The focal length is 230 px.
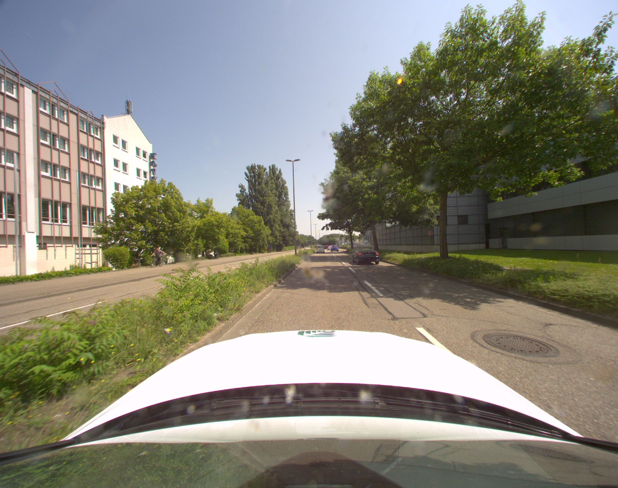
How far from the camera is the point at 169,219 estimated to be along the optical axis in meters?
23.0

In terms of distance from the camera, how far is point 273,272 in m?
9.76

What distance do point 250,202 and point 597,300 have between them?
7738 cm

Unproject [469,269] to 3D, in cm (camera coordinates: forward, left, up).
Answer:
(911, -614, -105)

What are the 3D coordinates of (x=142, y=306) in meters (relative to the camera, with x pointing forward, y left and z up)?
(3.43, 2.53, -0.94)

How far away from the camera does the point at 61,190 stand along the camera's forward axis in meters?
22.5

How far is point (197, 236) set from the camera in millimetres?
30878

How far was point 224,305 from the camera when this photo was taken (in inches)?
189

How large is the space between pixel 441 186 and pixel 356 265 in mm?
9944

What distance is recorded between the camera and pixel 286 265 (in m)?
13.6

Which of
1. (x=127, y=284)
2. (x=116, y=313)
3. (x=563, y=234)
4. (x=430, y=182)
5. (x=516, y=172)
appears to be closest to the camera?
(x=116, y=313)

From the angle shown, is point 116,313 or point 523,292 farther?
point 523,292

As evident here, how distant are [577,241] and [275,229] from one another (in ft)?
205

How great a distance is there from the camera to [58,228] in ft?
72.8

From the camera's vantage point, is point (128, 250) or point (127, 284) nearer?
point (127, 284)

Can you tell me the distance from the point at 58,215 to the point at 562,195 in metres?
44.4

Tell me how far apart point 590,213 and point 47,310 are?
29.9 meters

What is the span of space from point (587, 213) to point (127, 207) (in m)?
37.4

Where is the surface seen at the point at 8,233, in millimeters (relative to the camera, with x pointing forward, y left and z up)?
(18591, 24471, 721)

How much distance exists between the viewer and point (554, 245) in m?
19.0

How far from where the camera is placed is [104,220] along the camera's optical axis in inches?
1053

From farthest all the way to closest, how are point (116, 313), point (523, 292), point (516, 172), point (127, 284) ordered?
1. point (127, 284)
2. point (516, 172)
3. point (523, 292)
4. point (116, 313)

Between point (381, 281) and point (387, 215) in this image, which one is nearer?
point (381, 281)
